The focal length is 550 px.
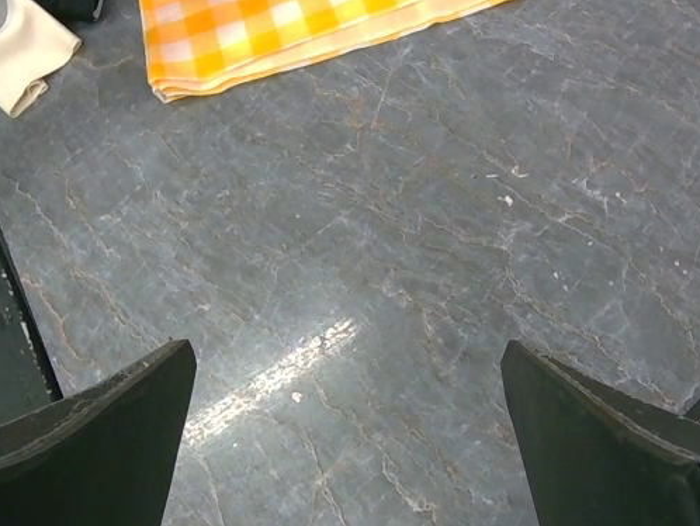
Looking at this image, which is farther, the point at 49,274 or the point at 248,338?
the point at 49,274

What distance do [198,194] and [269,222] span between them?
0.068m

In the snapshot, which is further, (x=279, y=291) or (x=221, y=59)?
(x=221, y=59)

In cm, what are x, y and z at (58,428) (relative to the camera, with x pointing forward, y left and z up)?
(8.9, 4.8, -2.7)

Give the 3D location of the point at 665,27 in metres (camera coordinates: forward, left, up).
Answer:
(0.426, -0.245, 0.182)

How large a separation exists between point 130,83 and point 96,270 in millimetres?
182

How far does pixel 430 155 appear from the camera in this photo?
421 mm

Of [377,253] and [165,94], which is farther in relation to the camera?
[165,94]

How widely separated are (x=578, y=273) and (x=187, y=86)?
1.158 feet

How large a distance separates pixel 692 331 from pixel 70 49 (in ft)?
1.872

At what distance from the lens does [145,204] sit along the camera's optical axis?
17.81 inches

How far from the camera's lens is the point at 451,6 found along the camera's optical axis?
0.466 m

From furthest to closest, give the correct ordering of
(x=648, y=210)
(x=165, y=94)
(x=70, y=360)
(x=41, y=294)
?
(x=165, y=94) > (x=41, y=294) > (x=70, y=360) > (x=648, y=210)

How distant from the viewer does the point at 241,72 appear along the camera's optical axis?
0.479 m

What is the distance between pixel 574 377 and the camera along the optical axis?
0.114 m

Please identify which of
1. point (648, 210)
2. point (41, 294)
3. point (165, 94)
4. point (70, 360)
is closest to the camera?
point (648, 210)

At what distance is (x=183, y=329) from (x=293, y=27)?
0.279m

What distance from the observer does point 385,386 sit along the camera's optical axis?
0.362 metres

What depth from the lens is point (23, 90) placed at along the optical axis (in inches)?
20.27

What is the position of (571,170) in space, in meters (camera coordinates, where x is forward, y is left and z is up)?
(0.396, -0.159, 0.066)

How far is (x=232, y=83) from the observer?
480mm

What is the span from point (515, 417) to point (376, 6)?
42.9cm

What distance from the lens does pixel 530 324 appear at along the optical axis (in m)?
0.361
